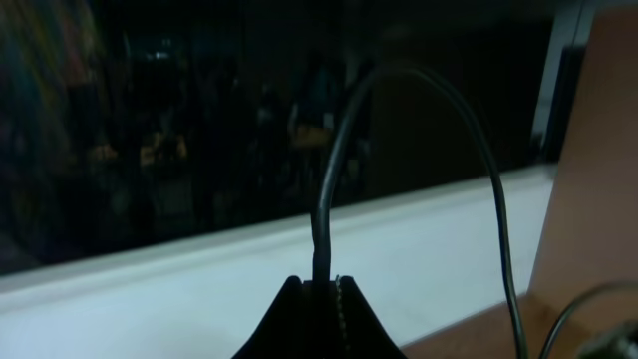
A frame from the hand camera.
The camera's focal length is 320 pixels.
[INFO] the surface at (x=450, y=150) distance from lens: 742 mm
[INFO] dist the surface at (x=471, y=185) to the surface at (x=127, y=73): 716 mm
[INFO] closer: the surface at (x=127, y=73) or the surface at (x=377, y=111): The surface at (x=127, y=73)
